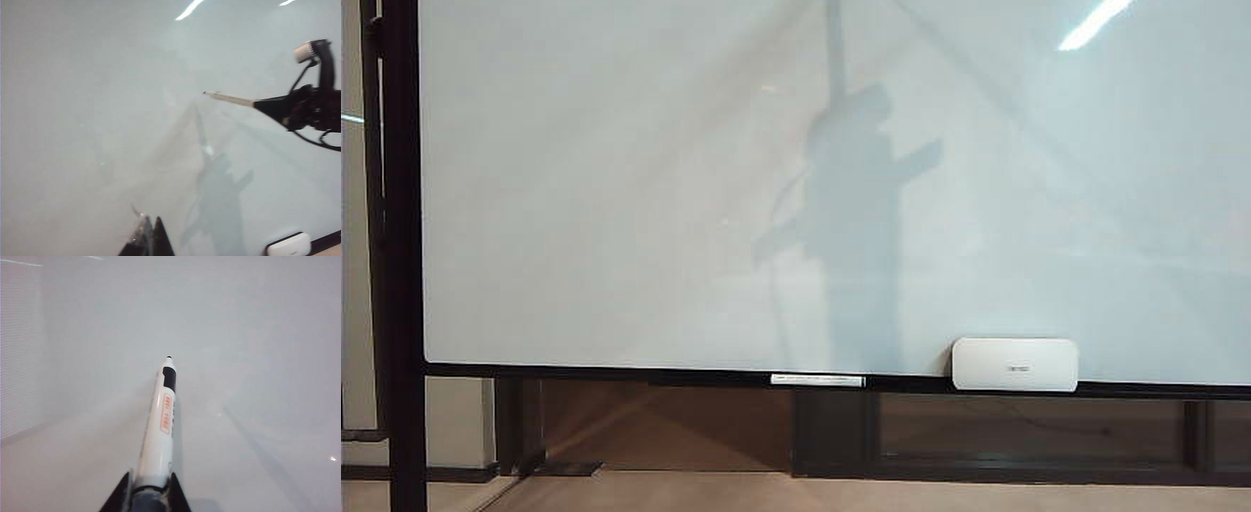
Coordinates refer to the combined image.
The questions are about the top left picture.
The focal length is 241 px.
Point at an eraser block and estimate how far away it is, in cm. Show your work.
Location: (288, 244)
Edges: (268, 244), (311, 244)
Size in pixels = 311 - 268 = 43 px
True size ≈ 12.4 cm
Depth = focal length × true size / size in pixels = 241 × 12.4 / 43 = 69.5 cm
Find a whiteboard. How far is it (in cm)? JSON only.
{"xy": [80, 107], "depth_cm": 48.1}
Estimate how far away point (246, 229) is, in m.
0.637
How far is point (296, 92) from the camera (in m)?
0.349
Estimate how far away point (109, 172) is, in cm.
51.7
